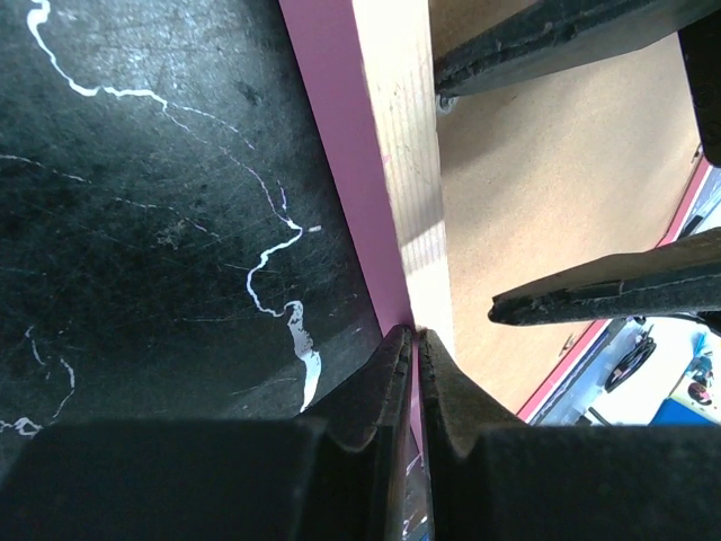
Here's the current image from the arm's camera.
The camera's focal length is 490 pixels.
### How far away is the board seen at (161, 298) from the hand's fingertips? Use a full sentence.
Right now, the board is 2.9 inches from the gripper tips.

